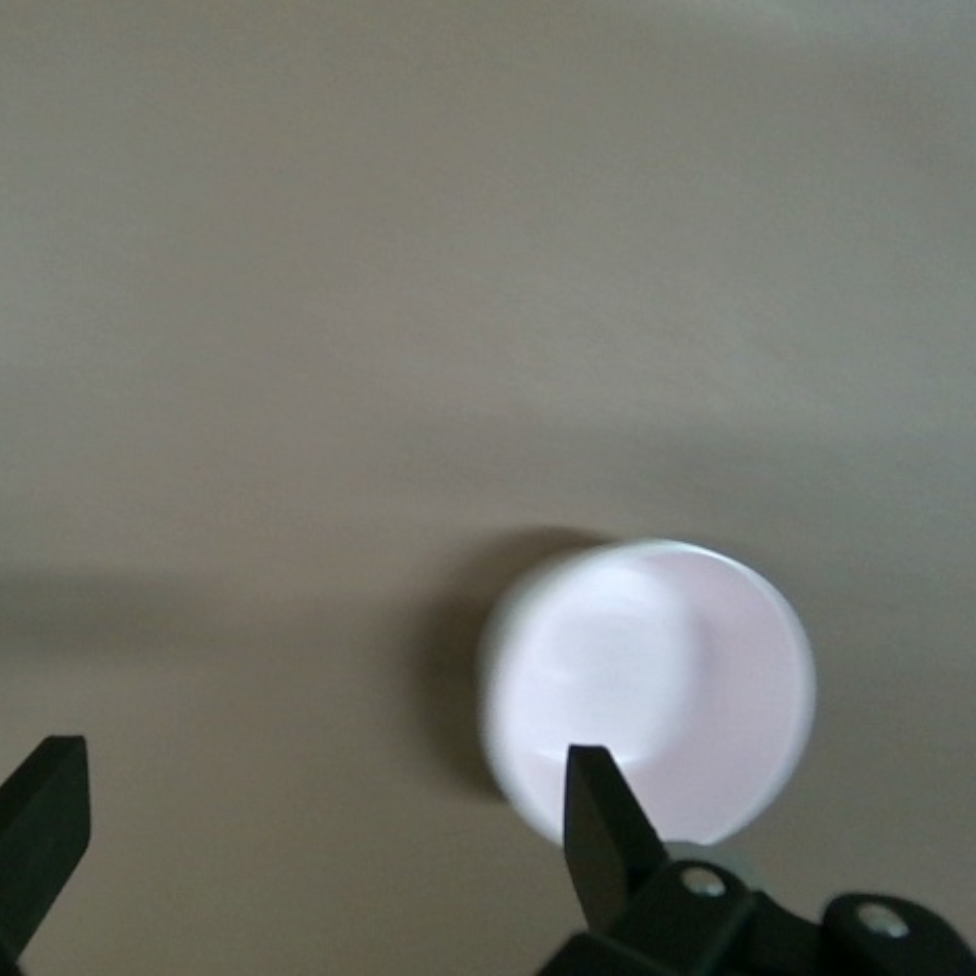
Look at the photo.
Input: The distance from the gripper fingertips to the white bowl at [653, 651] is what?
Output: It's 19.0 centimetres.
